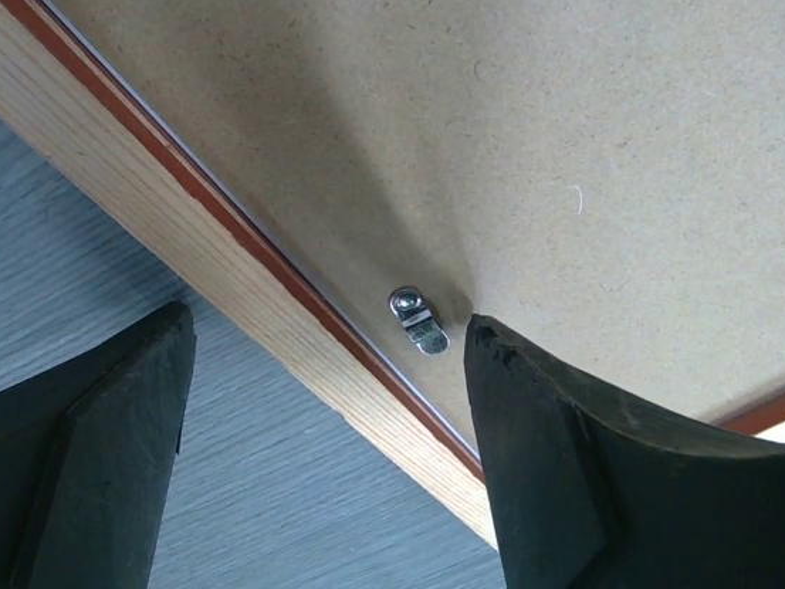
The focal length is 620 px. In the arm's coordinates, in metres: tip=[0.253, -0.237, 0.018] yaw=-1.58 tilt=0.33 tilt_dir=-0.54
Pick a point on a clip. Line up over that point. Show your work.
Clip: pixel (418, 321)
Spot straight below the gripper: (324, 325)
Gap right in the picture ~ 0.024 m
Gap up in the picture ~ -0.003 m
Picture right, in the arm's axes = (cos(yaw), sin(yaw)) = (cos(-1.58), sin(-1.58)) = (-0.009, -1.000)
Picture up, in the arm's axes = (-sin(yaw), cos(yaw)) = (1.000, -0.009)
Move = gap right * picture right + gap up * picture up = 0.024 * (-0.009, -1.000) + (-0.003) * (1.000, -0.009) = (-0.003, -0.024) m
New position = tip + move = (0.253, -0.237) + (-0.003, -0.024) = (0.250, -0.261) m
Length of the move = sqrt((-0.003)**2 + (-0.024)**2) = 0.024 m
Lined up before the move (within 0.02 m)? 0.024 >= 0.02, so no
